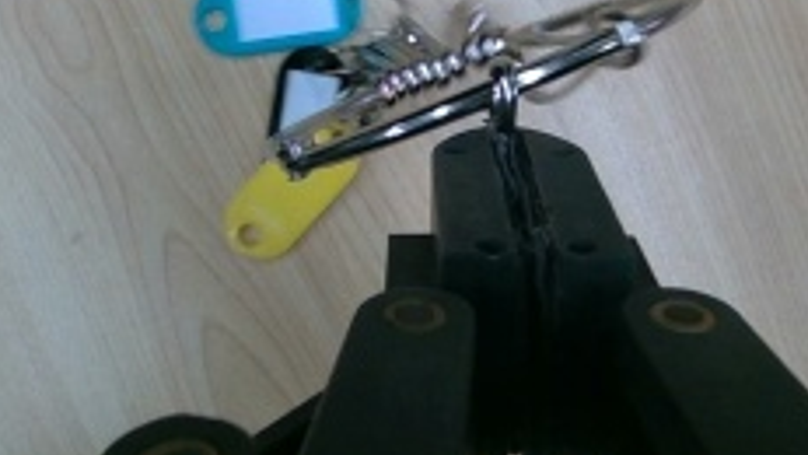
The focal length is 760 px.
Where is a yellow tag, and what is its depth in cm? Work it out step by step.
Pixel: (274, 208)
Edge pixels: (255, 171), (313, 222)
Size in pixels = √((313 − 255)² + (222 − 171)²) = 77 px
True size ≈ 2.2 cm
Depth = focal length × true size / size in pixels = 760 × 2.2 / 77 = 21.7 cm
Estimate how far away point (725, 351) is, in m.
0.066
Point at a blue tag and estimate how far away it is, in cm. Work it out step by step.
Pixel: (281, 12)
Edge pixels: (193, 22), (360, 0)
Size in pixels = √((360 − 193)² + (22 − 0)²) = 168 px
True size ≈ 4.7 cm
Depth = focal length × true size / size in pixels = 760 × 4.7 / 168 = 21.3 cm
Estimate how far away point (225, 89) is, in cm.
21.6
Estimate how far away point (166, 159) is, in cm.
21.7
